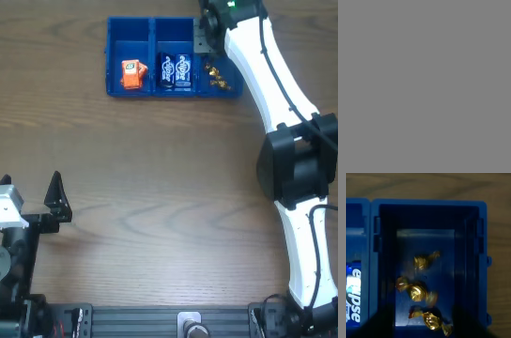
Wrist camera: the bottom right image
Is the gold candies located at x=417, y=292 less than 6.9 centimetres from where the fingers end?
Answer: No.
